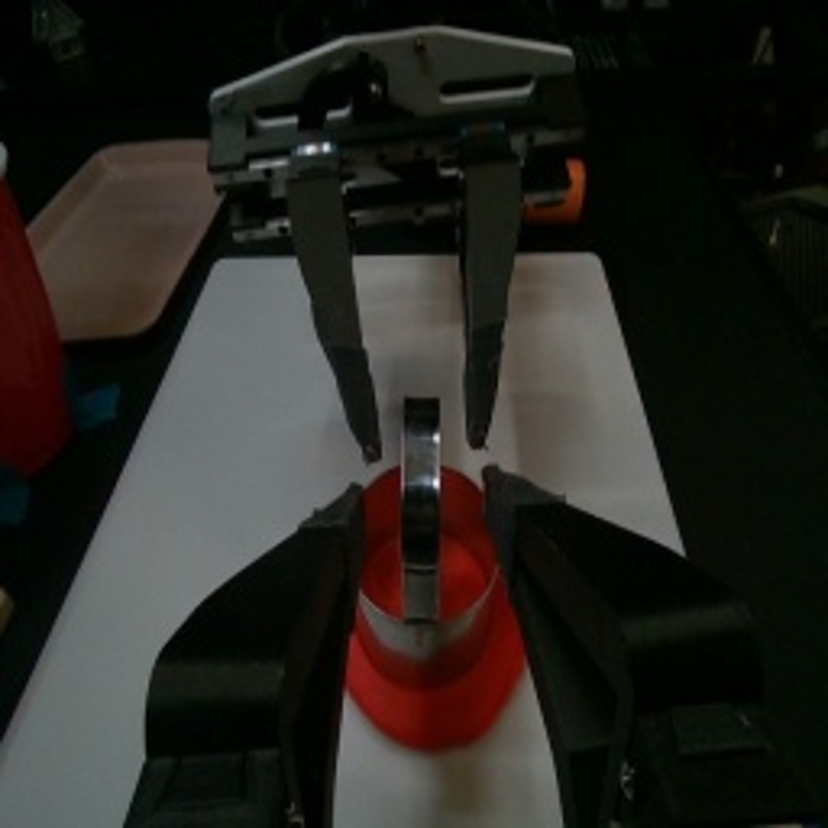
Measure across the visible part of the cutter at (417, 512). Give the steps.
Actual size ~ 1.0 cm
Edge pixels: (402, 512), (438, 512)
Apparent size = 438 - 402 = 36 px
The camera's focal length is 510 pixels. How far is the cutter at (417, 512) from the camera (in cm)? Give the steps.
Depth = focal length * actual size / apparent size = 510 * 1.0 / 36 = 14.2 cm
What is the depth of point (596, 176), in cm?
39.6
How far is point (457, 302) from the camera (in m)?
0.315
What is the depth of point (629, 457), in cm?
24.0
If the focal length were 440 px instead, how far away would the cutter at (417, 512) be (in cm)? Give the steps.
Depth = focal length * actual size / apparent size = 440 * 1.0 / 36 = 12.2 cm
